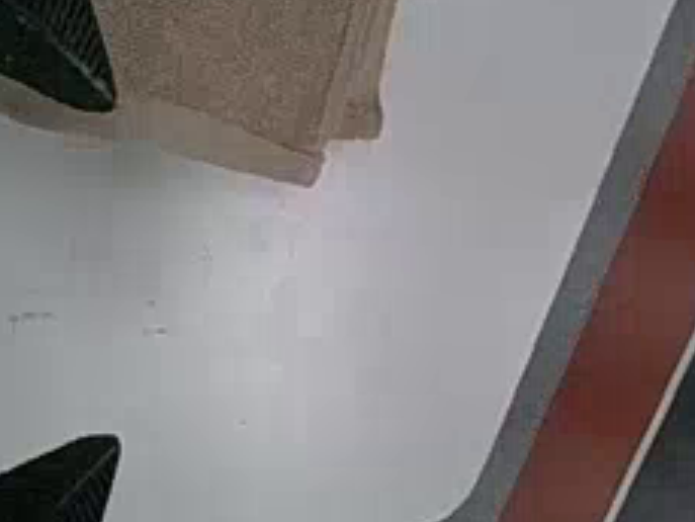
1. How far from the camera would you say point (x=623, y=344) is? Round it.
Approximately 230 cm.
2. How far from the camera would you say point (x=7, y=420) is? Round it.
Approximately 25 cm.
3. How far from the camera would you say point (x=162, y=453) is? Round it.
Approximately 30 cm.
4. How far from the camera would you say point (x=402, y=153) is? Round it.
Approximately 32 cm.
